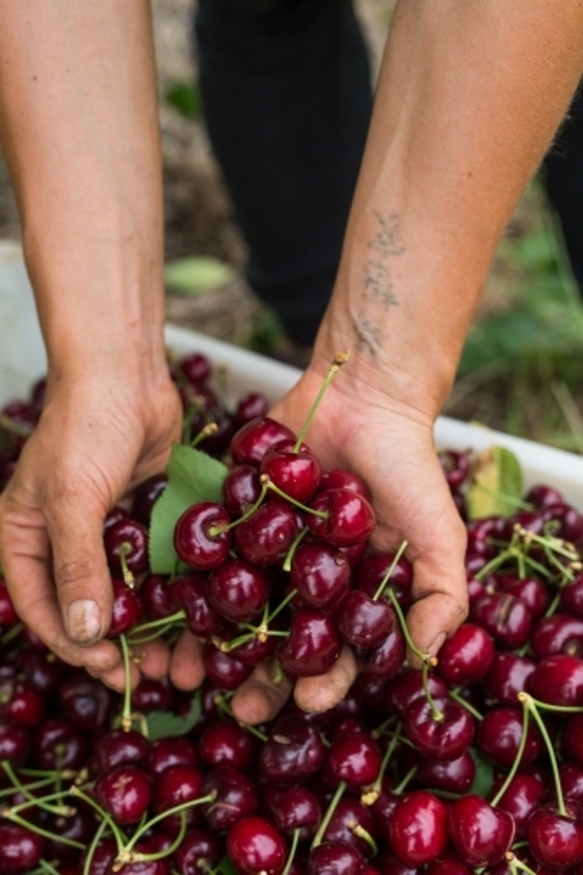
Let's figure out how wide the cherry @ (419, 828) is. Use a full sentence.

The estimated width of the cherry @ (419, 828) is 2.2 centimetres.

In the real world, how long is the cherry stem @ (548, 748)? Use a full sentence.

The longest visible dimension of the cherry stem @ (548, 748) is 3.9 centimetres.

